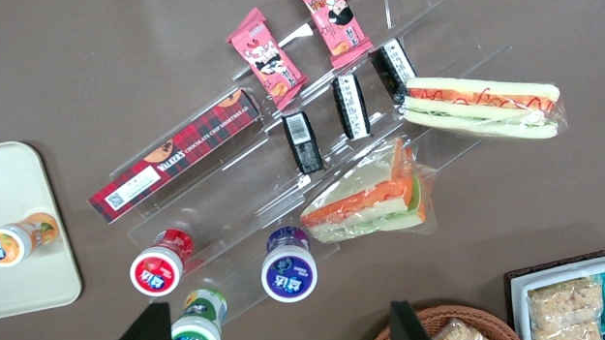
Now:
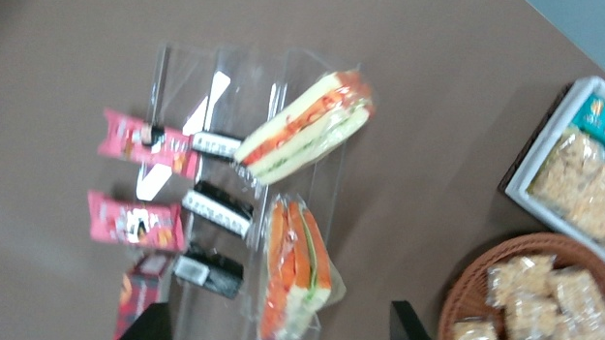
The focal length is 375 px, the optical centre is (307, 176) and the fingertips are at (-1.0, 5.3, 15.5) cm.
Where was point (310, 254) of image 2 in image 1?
[414, 189]
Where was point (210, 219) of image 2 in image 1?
[344, 106]
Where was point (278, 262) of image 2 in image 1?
[399, 173]
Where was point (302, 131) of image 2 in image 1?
[487, 106]
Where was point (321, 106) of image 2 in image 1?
[526, 101]
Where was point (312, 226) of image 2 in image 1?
[417, 175]
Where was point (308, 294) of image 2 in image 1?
[401, 213]
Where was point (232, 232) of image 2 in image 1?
[347, 130]
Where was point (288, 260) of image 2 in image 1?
[404, 179]
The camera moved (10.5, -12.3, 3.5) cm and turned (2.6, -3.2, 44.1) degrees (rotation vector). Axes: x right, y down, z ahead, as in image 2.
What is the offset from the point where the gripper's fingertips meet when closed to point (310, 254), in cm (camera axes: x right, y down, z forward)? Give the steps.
Same point in image 1: (414, 189)
Lens distortion: small
Without the rotation = (414, 189) rotated by (-2.6, 3.2, -44.1) degrees = (419, 118)
Parallax in y = 118 − 254 = -136 px
Pixels from centre = 118 − 176 = -58 px
Depth = (focal length × move down − pixels from centre × move ahead) ÷ parallax = (375 × (-12.3) − (-58) × 3.5) ÷ (-136) = (-4612.5 − (-203)) ÷ (-136) = -4409.5 ÷ (-136) = 32.4 cm
Right of the camera = (x − centre x) × depth ÷ focal length = (310 − 307) × 32.4 ÷ 375 = 0.3 cm
Down from the camera = (y − centre y) × depth ÷ focal length = (254 − 176) × 32.4 ÷ 375 = 6.7 cm
Offset = (right, down, depth) − fingertips = (0.3, 6.7, 32.4) − (-1.0, 5.3, 15.5) = (1.3, 1.4, 16.9) cm
Would the fingertips close on that exact spot? no
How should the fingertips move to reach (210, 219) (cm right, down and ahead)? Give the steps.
Same point in image 1: (344, 106)
Lens distortion: small
Without the rotation = (344, 106) rotated by (-2.6, 3.2, -44.1) degrees = (310, 108)
Parallax in y = 108 − 219 = -111 px
Pixels from centre = 108 − 176 = -68 px
Depth = (focal length × move down − pixels from centre × move ahead) ÷ parallax = (375 × (-12.3) − (-68) × 3.5) ÷ (-111) = (-4612.5 − (-238)) ÷ (-111) = -4374.5 ÷ (-111) = 39.4 cm
Right of the camera = (x − centre x) × depth ÷ focal length = (210 − 307) × 39.4 ÷ 375 = -10.2 cm
Down from the camera = (y − centre y) × depth ÷ focal length = (219 − 176) × 39.4 ÷ 375 = 4.5 cm
Offset = (right, down, depth) − fingertips = (-10.2, 4.5, 39.4) − (-1.0, 5.3, 15.5) = (-9.2, -0.8, 23.9) cm
Would the fingertips close on that exact spot? no
